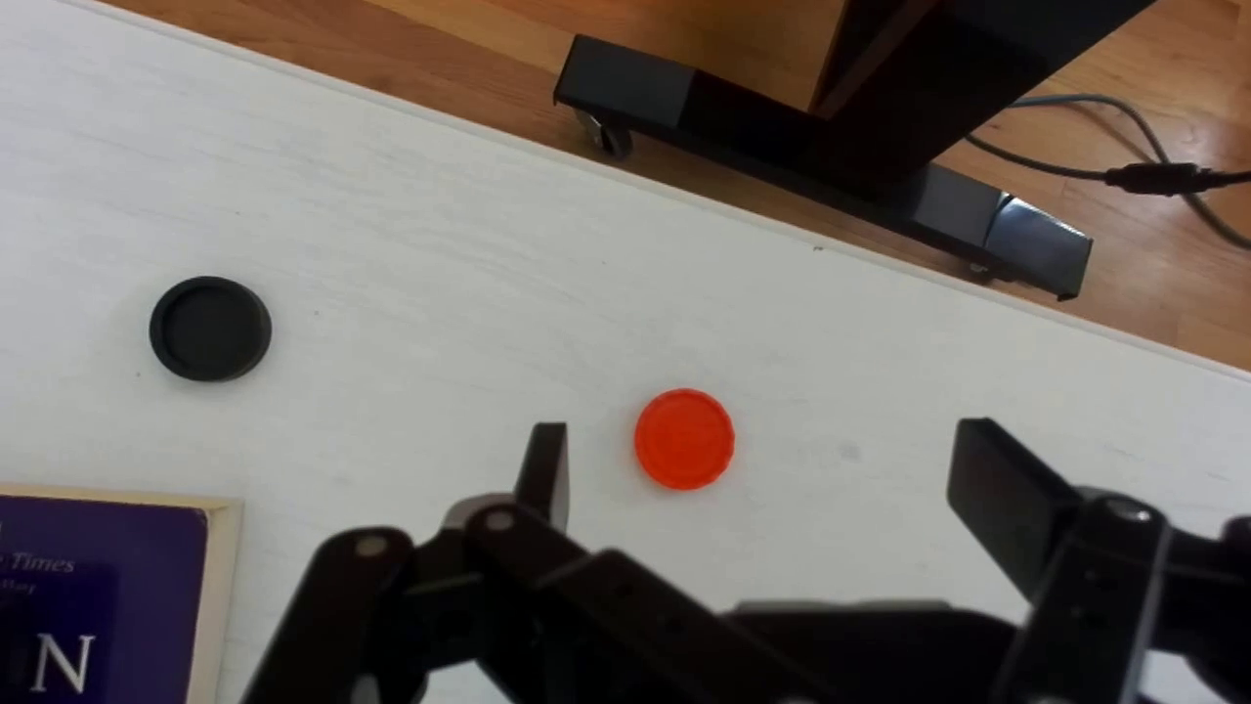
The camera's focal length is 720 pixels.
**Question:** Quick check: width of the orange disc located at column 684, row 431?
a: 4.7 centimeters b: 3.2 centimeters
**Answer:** b

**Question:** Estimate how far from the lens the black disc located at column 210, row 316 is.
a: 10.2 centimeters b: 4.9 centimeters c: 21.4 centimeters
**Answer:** c

